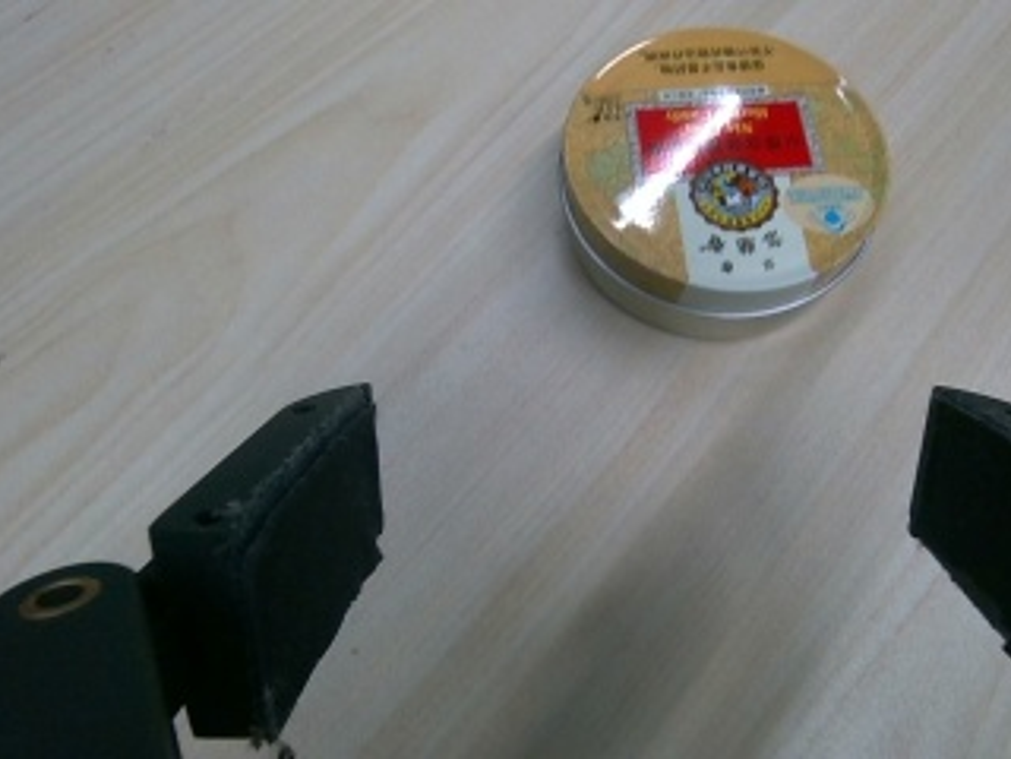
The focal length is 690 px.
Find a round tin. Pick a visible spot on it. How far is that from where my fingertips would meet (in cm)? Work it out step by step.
Where the fingertips would meet: at (646, 425), depth ≈ 11.4 cm
Round tin: at (725, 156), depth ≈ 14.6 cm
Forward = object depth - fingertip depth = 14.6 - 11.4 = 3.2 cm
Right of the fingertips ≈ 2.0 cm
Down from the fingertips ≈ -5.5 cm
Distance = √(forward² + right² + down²) = √(3.2² + 2.0² + (-5.5)²) = 6.7 cm
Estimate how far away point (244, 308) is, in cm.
15.7
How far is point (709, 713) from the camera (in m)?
0.13
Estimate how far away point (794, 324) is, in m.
0.16
